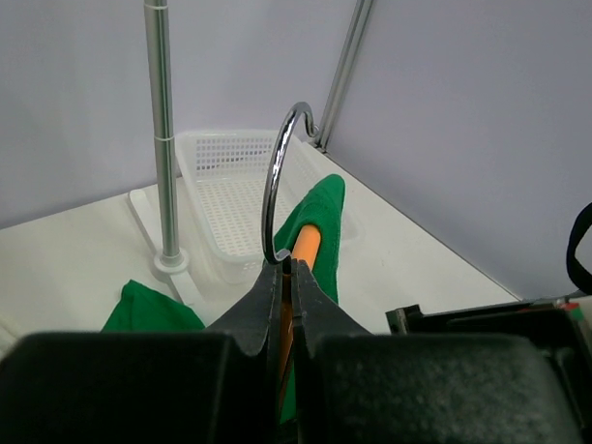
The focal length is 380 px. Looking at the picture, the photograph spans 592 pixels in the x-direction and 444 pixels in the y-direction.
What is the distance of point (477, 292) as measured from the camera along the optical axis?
2.438 ft

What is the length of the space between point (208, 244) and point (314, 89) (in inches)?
22.09

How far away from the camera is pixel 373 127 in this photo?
3.131ft

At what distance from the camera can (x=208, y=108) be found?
74.3 centimetres

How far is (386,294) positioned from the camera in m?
0.684

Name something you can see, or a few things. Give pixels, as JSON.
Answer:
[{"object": "orange hanger", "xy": [307, 245]}]

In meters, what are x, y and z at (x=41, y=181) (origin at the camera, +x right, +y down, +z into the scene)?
(-0.411, -0.066, 0.601)

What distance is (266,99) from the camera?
33.02 inches

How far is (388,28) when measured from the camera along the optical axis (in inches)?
32.94

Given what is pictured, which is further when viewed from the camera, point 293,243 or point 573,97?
point 573,97

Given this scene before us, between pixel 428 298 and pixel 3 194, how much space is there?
73.2 cm

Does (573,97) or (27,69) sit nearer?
(27,69)

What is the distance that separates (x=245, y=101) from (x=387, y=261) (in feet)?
1.460

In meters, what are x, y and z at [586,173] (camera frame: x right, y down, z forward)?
(0.519, -0.086, 0.666)

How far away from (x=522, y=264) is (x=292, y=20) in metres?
0.699

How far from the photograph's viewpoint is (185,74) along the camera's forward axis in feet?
2.165

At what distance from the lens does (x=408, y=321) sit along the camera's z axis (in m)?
0.191

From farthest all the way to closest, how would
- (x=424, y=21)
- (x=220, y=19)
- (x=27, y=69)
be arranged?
(x=424, y=21), (x=220, y=19), (x=27, y=69)
